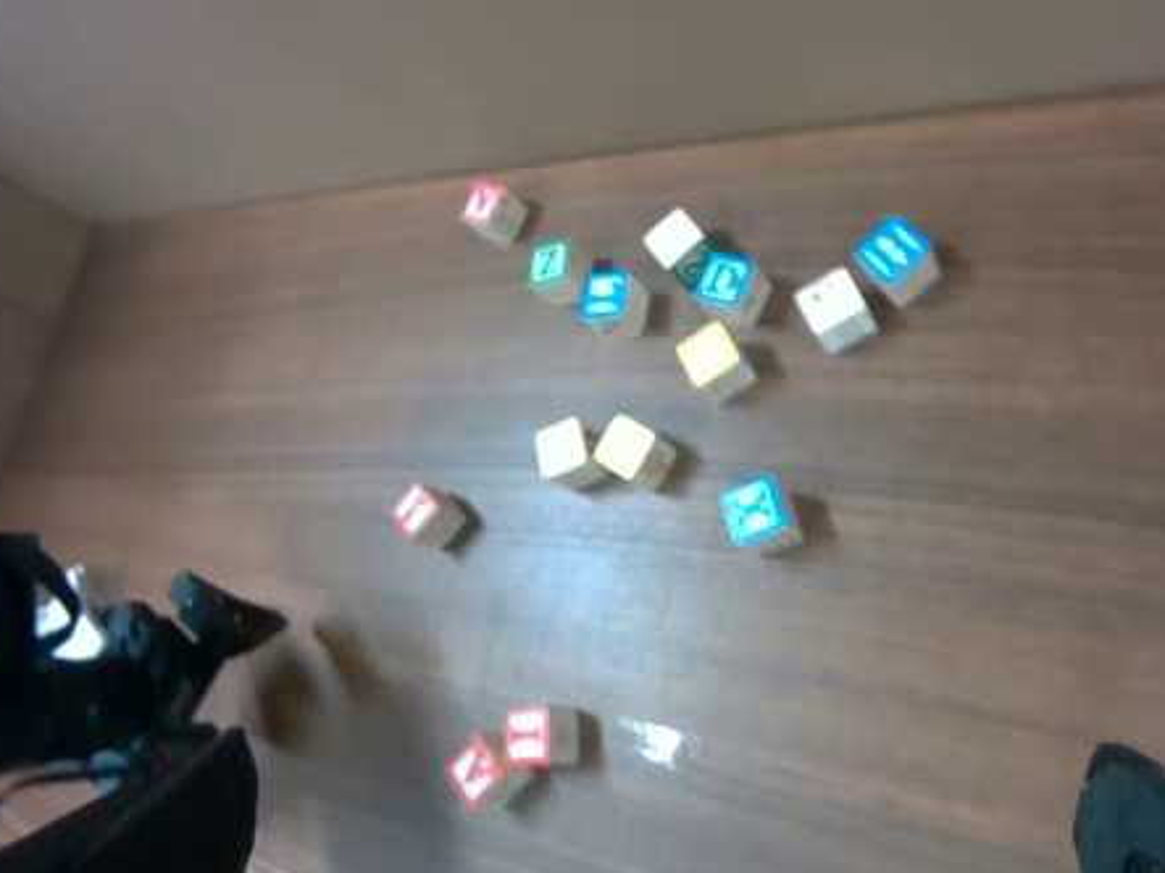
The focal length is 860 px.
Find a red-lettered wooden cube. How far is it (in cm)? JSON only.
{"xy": [545, 727], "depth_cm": 45.8}
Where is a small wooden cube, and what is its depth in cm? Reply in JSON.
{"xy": [632, 450], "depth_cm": 48.4}
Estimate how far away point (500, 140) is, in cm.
61.4
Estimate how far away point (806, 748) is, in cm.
42.4
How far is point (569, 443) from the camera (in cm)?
50.6
